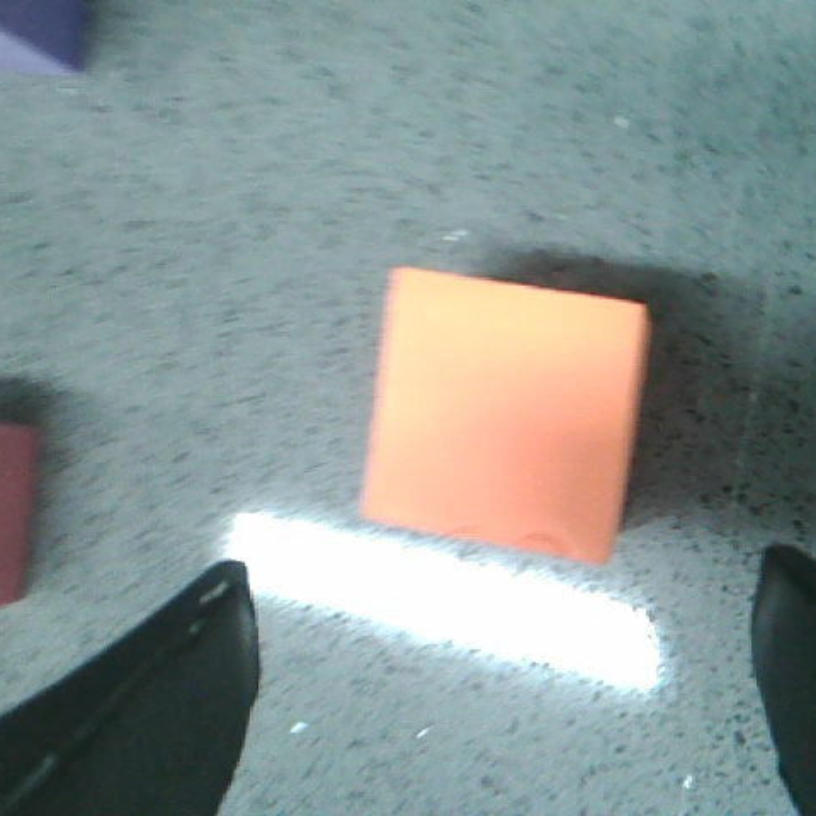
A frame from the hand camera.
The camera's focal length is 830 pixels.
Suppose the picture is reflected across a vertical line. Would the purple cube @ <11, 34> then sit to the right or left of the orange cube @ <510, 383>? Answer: right
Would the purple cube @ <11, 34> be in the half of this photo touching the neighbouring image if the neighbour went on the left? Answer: yes
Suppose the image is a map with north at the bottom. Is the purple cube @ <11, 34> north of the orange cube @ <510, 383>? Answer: no
